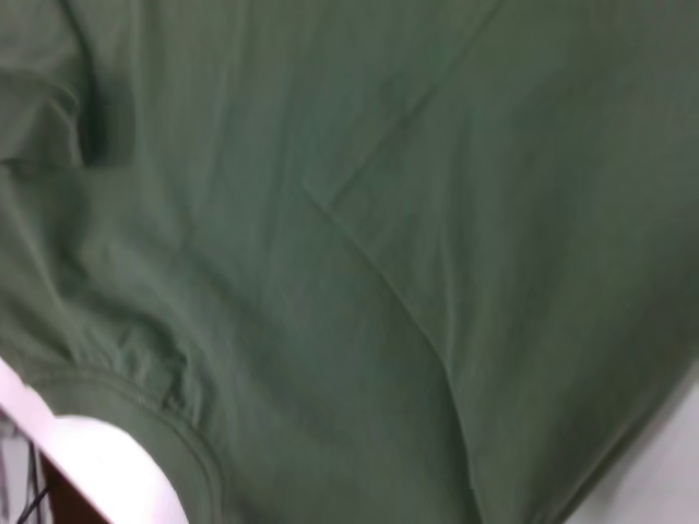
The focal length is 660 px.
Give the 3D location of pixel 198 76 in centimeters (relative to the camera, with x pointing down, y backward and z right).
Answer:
(-9.6, -34.2, -8.1)

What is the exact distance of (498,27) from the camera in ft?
0.816

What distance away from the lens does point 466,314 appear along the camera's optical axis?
0.822ft

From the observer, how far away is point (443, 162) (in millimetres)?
258

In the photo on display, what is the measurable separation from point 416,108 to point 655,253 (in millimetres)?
106

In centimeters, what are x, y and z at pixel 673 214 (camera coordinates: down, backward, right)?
(-1.6, -21.5, 10.2)

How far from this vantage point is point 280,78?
30.8 cm

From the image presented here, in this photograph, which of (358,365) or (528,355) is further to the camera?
(358,365)

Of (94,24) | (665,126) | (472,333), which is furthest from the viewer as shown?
(94,24)

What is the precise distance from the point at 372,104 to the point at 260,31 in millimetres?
79

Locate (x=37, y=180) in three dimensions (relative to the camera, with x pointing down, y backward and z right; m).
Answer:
(-0.051, -0.413, -0.197)

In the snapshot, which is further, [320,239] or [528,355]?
[320,239]

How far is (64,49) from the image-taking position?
41.1cm

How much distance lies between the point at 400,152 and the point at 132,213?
0.168m

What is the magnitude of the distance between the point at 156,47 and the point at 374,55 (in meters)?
0.147

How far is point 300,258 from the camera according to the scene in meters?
0.294

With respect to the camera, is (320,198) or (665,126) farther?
(320,198)

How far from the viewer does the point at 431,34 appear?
0.265 metres

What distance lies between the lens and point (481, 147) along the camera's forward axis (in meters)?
0.250

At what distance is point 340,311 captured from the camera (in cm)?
28.2

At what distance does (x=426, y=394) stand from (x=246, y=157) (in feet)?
0.461

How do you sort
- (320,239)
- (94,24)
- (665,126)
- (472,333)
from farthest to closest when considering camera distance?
1. (94,24)
2. (320,239)
3. (472,333)
4. (665,126)

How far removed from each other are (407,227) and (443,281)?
0.088 feet
